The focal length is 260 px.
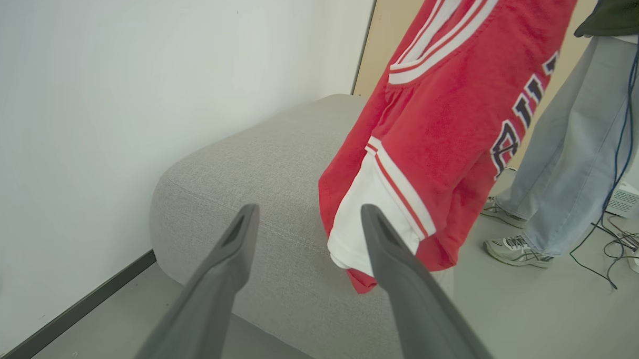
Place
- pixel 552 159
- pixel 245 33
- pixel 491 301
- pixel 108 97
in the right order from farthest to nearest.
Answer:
pixel 552 159 > pixel 491 301 > pixel 245 33 > pixel 108 97

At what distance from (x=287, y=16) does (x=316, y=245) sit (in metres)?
0.719

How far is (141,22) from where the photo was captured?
41.4 cm

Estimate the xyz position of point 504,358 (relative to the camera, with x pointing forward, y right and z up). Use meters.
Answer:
(0.618, 0.452, -0.437)

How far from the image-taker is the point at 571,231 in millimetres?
812

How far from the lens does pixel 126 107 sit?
451 mm

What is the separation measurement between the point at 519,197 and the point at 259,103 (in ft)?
3.473

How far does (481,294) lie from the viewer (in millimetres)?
774

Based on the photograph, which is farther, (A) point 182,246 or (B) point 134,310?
(B) point 134,310

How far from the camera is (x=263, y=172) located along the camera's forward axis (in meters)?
0.462

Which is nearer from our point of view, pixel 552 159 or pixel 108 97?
pixel 108 97

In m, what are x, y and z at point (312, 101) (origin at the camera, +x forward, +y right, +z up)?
(1.179, -0.034, 0.361)

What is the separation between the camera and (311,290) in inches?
15.02

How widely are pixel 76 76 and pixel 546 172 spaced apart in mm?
1312

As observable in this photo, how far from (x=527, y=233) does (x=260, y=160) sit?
97.3 centimetres

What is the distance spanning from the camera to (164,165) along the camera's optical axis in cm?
58.2

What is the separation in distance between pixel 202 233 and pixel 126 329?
320mm

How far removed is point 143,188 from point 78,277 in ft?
0.695

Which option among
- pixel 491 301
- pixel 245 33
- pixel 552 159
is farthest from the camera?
pixel 552 159

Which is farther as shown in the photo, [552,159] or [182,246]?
[552,159]

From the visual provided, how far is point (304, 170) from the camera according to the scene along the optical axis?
487mm

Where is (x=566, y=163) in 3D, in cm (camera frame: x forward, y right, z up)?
(78.1, 76.3, 4.8)

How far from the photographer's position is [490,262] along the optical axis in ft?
2.957
